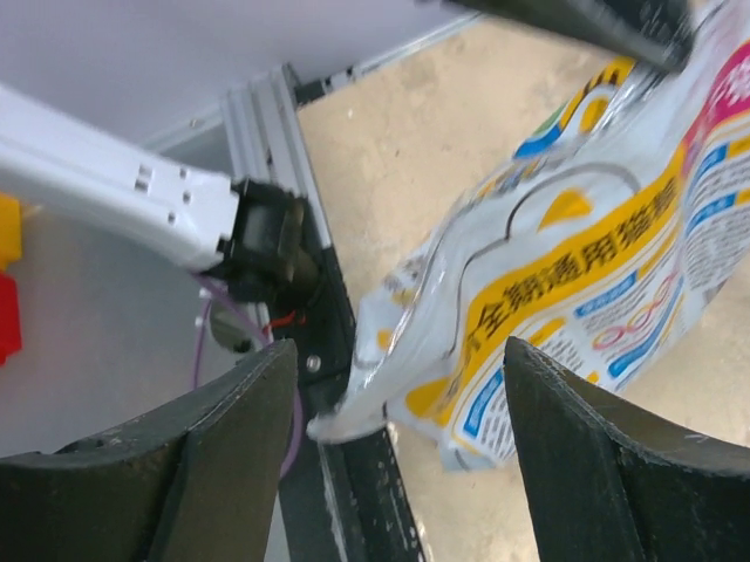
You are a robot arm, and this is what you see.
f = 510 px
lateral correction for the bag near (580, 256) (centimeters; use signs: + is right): 7.6
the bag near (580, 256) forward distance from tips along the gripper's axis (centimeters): 7.0
